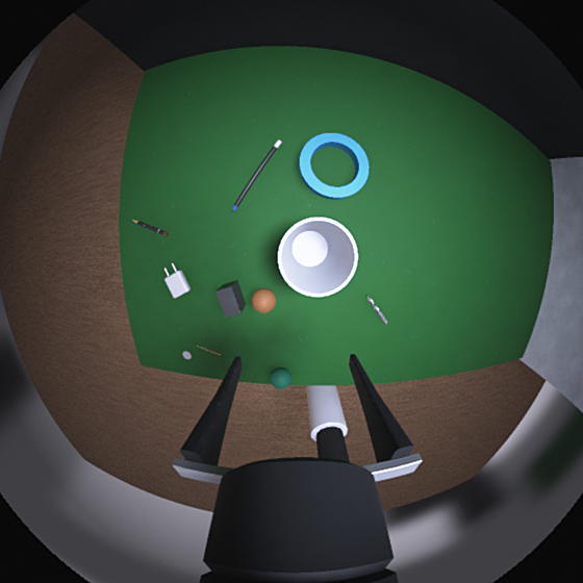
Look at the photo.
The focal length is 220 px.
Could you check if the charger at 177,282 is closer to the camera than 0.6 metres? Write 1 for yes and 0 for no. 1
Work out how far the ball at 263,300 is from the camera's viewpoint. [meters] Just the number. 0.33
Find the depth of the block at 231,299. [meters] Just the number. 0.33
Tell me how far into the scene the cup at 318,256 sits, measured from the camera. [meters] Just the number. 0.35
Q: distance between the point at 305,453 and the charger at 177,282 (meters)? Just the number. 2.00
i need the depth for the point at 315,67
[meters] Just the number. 0.25
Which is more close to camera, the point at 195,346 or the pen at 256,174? pen at 256,174
